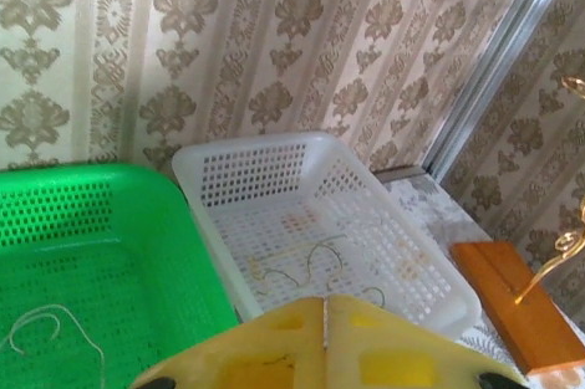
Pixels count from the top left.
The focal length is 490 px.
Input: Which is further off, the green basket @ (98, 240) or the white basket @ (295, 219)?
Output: white basket
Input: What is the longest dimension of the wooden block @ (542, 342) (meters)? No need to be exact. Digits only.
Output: 0.21
